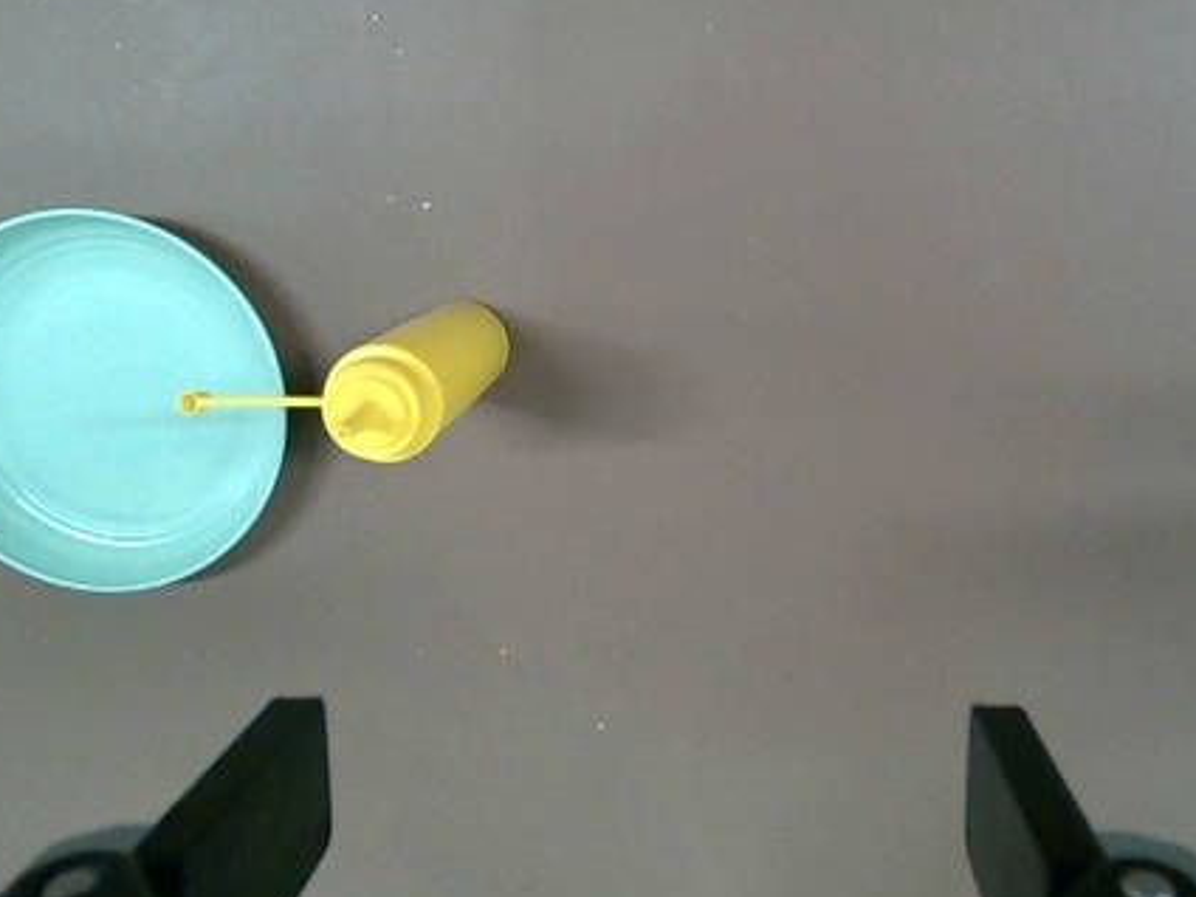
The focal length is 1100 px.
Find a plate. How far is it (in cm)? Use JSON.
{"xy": [57, 339], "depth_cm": 56.3}
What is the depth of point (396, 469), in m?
0.577
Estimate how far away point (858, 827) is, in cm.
60.4
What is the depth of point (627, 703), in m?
0.595
